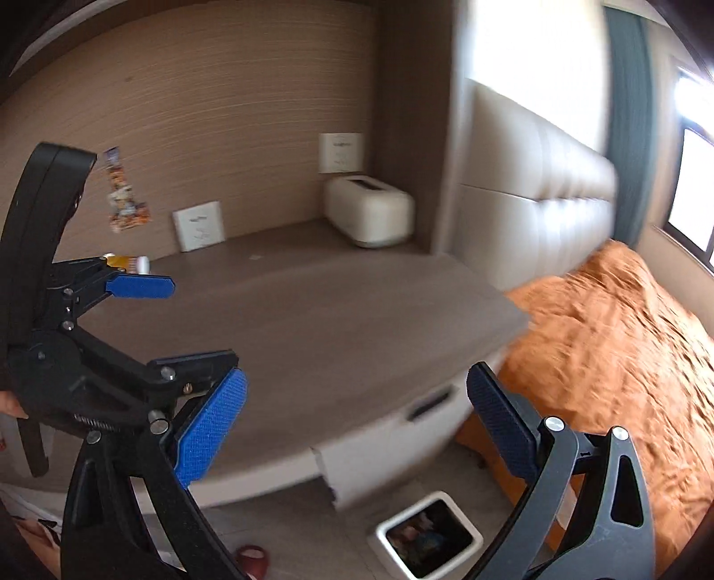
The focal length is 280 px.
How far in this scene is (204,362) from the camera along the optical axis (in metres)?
0.119

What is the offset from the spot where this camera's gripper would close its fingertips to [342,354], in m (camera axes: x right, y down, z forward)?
(-0.016, 0.027, 0.154)

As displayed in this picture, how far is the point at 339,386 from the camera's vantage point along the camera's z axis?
250 millimetres

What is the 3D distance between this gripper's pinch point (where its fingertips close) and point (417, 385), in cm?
14.7

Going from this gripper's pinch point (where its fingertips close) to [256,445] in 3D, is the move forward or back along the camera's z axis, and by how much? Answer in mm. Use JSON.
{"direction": "forward", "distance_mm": 65}

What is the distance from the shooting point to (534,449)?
59mm

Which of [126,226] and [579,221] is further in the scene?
[579,221]

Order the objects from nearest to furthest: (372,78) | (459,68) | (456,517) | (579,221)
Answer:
(459,68)
(372,78)
(456,517)
(579,221)

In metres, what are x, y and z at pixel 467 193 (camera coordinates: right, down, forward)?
(0.249, -0.225, 0.556)

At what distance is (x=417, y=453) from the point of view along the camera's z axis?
0.518m

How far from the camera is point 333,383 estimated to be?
253 millimetres

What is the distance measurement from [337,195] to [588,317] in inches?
36.69

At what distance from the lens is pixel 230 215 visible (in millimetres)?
474

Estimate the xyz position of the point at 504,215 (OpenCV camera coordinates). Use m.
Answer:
(0.353, -0.186, 0.570)

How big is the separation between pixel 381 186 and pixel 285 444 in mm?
429

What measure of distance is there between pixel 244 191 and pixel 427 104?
36.0 centimetres

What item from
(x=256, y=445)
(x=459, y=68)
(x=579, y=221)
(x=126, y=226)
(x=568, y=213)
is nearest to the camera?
(x=256, y=445)

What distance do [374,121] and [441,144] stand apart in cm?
20.2

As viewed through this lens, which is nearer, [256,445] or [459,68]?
[256,445]

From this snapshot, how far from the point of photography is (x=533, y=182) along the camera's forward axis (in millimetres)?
579

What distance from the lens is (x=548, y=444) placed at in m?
0.058

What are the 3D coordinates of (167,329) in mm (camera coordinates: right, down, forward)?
(-246, 48, 292)

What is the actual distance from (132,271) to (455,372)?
1.710 feet

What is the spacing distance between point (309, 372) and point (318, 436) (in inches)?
2.74

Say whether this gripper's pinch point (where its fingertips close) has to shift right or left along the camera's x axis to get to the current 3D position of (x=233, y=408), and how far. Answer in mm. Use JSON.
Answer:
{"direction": "left", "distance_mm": 50}

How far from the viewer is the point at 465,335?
0.310 metres

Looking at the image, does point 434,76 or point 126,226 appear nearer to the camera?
point 434,76
